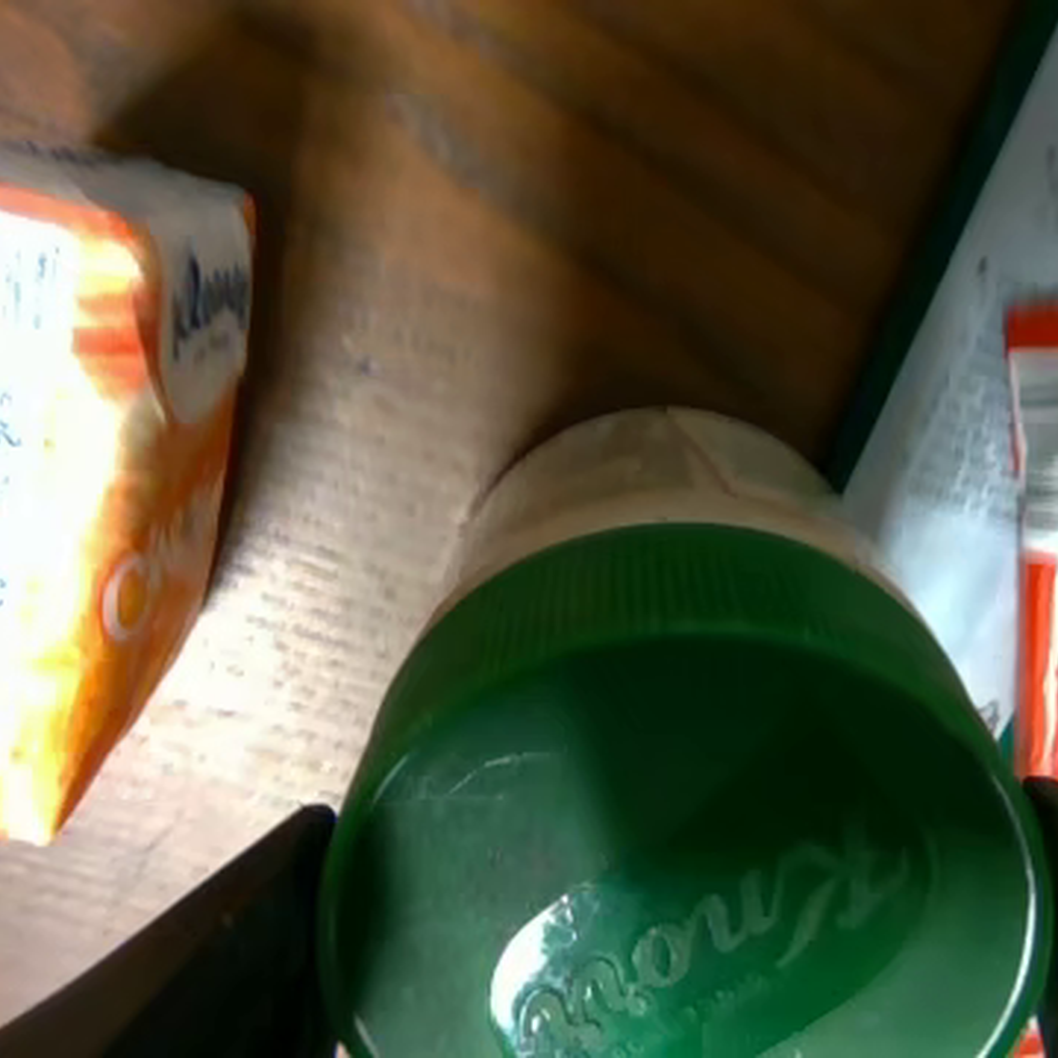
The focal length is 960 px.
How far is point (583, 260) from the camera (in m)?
0.146
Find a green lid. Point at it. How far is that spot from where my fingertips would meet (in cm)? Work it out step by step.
Where the fingertips would meet: pixel (655, 873), depth ≈ 9.5 cm
Green lid: pixel (683, 853), depth ≈ 8.0 cm
Forward = object depth − fingertip depth = 8.0 − 9.5 = -1.5 cm
Right of the fingertips ≈ 0.2 cm
Down from the fingertips ≈ -0.7 cm
Total distance = √(forward² + right² + down²) = √((-1.5)² + 0.2² + (-0.7)²) = 1.7 cm
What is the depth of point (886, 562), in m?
0.161
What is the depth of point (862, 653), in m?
0.077
